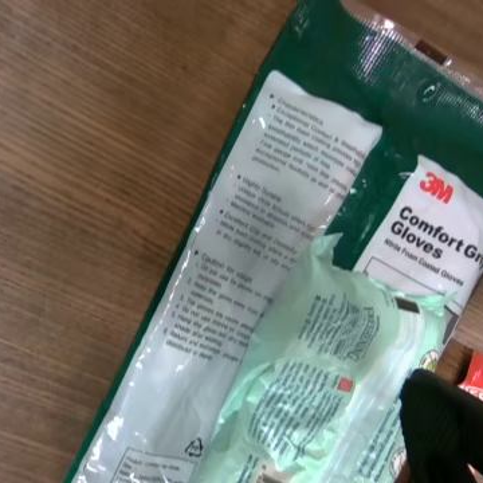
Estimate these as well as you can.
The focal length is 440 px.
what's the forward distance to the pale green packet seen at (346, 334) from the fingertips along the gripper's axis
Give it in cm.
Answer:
5.1 centimeters
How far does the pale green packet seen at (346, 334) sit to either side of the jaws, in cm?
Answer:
5.8 centimeters to the right
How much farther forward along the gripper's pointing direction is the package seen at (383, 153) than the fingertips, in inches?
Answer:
4.2 inches
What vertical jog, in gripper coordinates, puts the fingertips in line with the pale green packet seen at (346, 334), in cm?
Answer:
2.3 centimeters down
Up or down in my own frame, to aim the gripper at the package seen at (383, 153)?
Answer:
up
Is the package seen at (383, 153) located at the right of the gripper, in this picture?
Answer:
yes
